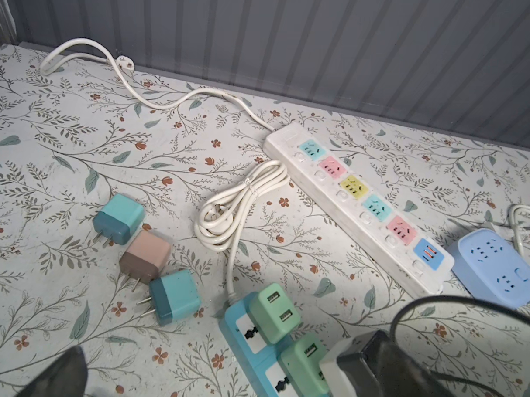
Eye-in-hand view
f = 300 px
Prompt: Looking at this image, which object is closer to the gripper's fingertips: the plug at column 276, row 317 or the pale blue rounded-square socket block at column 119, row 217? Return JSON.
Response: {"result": "plug"}

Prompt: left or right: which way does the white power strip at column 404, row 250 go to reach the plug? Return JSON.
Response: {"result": "left"}

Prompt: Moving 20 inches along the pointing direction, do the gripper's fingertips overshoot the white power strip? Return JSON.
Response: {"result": true}

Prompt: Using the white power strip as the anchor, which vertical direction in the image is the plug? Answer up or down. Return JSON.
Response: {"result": "down"}

